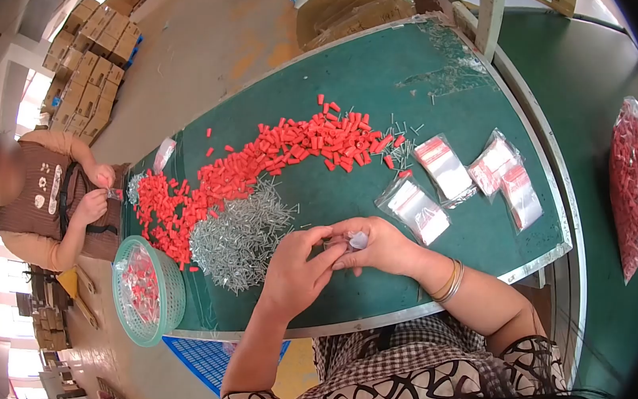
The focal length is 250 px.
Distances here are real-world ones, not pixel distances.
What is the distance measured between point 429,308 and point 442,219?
0.461 feet

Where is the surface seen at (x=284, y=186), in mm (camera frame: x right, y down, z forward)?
(-65, -24, 457)

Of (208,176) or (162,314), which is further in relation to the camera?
(208,176)

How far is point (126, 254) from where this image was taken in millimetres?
487

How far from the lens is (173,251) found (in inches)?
19.87

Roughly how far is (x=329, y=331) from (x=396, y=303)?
121 millimetres

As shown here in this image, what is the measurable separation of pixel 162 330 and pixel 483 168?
66.7 cm

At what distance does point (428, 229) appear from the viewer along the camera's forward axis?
34.5 cm

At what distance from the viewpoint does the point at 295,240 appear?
0.293 metres

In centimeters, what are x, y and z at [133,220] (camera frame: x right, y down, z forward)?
(-59.5, 6.9, 62.4)

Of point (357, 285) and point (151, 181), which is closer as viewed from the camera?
point (357, 285)

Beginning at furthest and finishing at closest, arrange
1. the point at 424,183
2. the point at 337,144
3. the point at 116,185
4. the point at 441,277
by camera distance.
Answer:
the point at 116,185 > the point at 337,144 > the point at 424,183 > the point at 441,277

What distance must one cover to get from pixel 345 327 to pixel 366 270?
0.102 meters

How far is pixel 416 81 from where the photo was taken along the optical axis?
0.411 meters

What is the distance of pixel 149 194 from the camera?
598 mm

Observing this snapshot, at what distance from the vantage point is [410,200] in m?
0.366

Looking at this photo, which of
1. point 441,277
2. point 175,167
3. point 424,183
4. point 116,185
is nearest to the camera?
point 441,277

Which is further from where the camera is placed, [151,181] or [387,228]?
[151,181]

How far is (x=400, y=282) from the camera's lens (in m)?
0.349

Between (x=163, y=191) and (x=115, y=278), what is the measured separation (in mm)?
296

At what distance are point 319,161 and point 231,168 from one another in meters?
0.202

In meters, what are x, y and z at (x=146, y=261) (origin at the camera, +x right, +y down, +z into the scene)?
(-0.408, 0.148, 0.464)

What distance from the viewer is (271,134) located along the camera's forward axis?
18.77 inches
